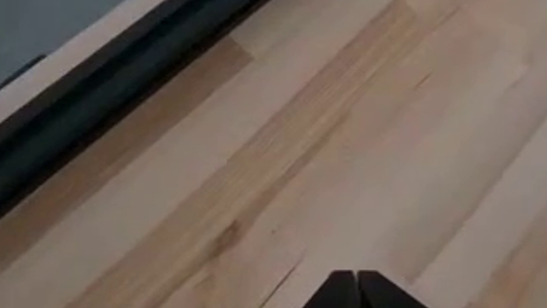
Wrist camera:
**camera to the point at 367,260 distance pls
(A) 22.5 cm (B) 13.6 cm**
A

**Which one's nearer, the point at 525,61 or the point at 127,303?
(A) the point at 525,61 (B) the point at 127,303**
B

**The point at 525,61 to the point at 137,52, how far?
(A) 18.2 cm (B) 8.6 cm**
A

